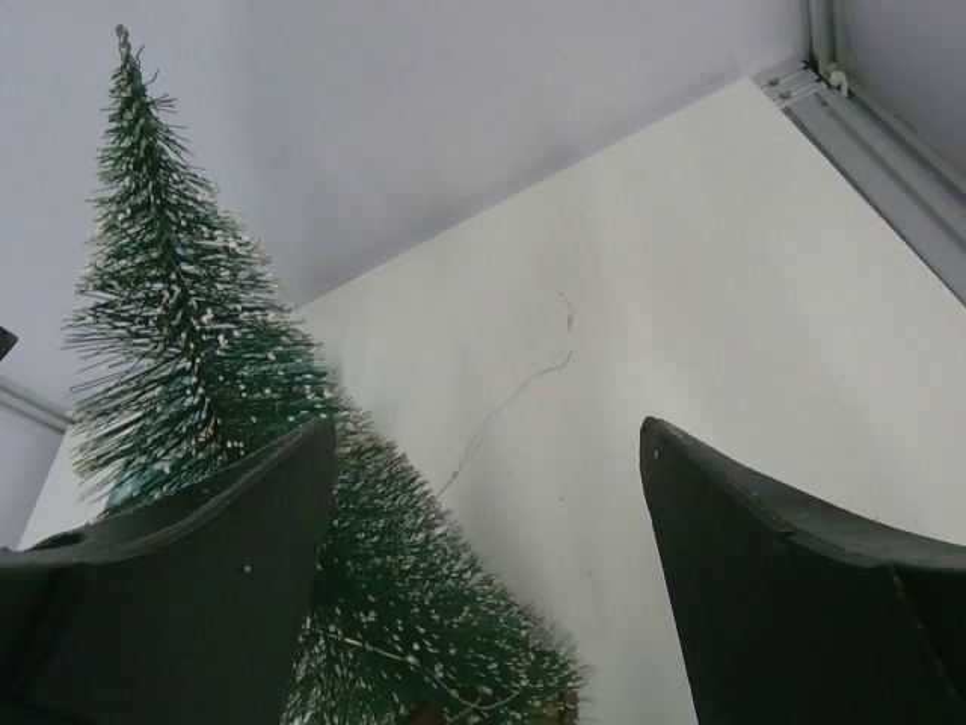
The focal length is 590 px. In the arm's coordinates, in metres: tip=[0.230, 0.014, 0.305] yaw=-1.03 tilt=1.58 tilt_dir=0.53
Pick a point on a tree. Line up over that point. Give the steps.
Tree: at (181, 302)
Where the gripper would land: (723, 673)
Error right in the image ≈ -0.063 m
Error up in the image ≈ 0.030 m
Image right, in the arm's axes = (cos(yaw), sin(yaw)) = (cos(-1.03), sin(-1.03)) = (0.515, -0.857)
Image up, in the arm's axes = (-sin(yaw), cos(yaw)) = (0.857, 0.515)
Move = error right × image right + error up × image up = -0.063 × (0.515, -0.857) + 0.030 × (0.857, 0.515) = (-0.007, 0.069) m
Target = tip + move = (0.230, 0.014) + (-0.007, 0.069) = (0.223, 0.083) m
Distance to move = √((-0.007)² + 0.069²) = 0.069 m
Lined up before the move (within 0.02 m)? 0.069 ≥ 0.02, so no
